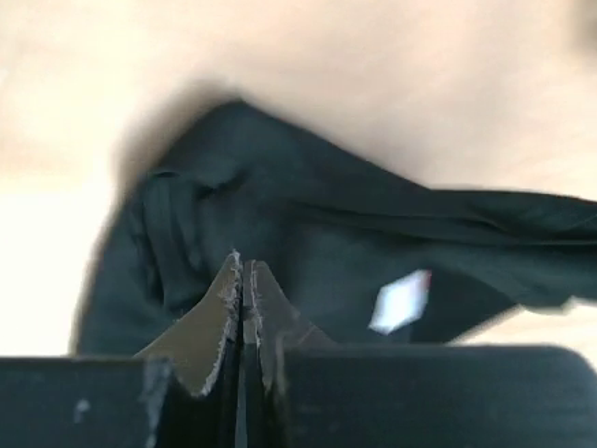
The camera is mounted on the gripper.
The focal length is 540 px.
How much extra distance from the camera does point 439,148 have compared with point 347,14?
[1] 7 centimetres
[2] 2 centimetres
[3] 12 centimetres
[4] 4 centimetres
1

Depth of point 310,146 from the viewer?
[1] 32 centimetres
[2] 61 centimetres
1

How far would I have to move to get from point 36,238 to point 439,148 in a straight line?
[1] 55 centimetres
[2] 29 centimetres
2

Where along the depth axis is point 452,131, counting from the camera?
[1] 42 centimetres
[2] 24 centimetres
1

What's the distance to point 145,436 from the camera position?
[1] 34 centimetres
[2] 16 centimetres
[3] 7 centimetres
[4] 4 centimetres
4

What's the z-distance of point 36,238 from the camera?
[1] 39 centimetres
[2] 26 centimetres
2

